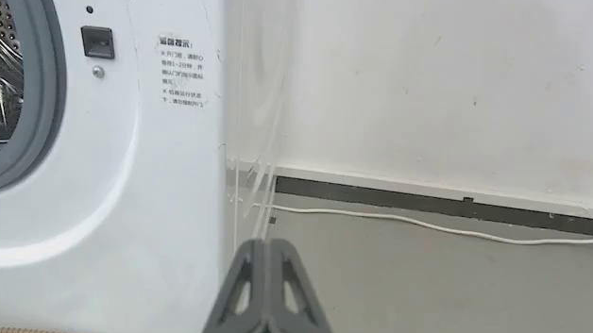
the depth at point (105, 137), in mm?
374 mm

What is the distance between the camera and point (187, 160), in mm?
355 mm

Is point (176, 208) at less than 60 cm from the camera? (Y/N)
Y

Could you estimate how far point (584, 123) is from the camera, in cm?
87.3 cm

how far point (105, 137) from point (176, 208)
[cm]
8.2 cm

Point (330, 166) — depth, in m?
0.954 m

